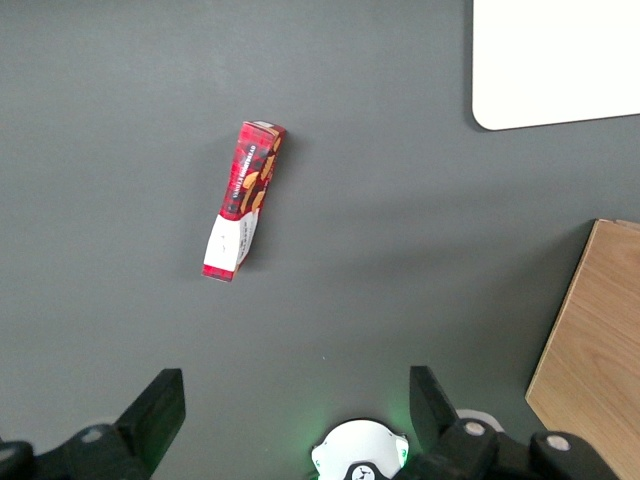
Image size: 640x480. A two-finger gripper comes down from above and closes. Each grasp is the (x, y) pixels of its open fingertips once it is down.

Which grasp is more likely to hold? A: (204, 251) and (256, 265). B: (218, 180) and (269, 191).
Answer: B

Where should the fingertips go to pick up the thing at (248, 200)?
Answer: [[210, 196], [265, 206]]

